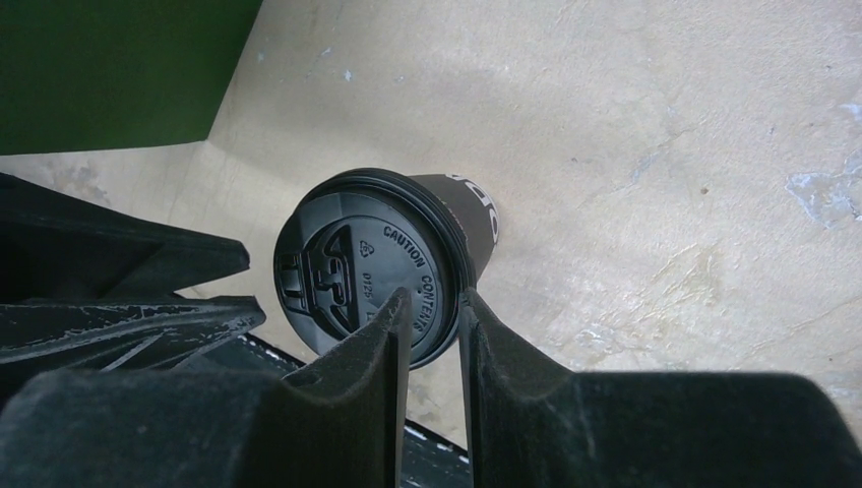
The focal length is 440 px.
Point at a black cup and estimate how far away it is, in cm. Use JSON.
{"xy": [384, 231], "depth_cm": 17.1}
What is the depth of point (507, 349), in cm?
9.2
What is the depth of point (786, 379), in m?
0.03
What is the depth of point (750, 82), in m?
0.21
